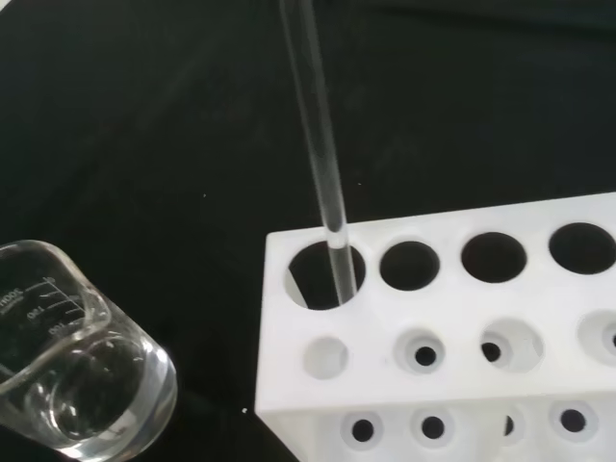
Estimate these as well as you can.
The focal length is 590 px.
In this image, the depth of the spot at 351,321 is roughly 201 millimetres.
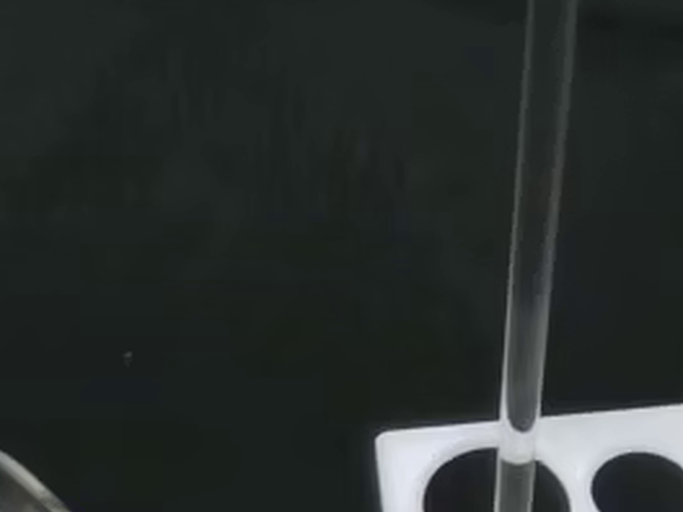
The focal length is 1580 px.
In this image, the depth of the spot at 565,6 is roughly 270 millimetres.
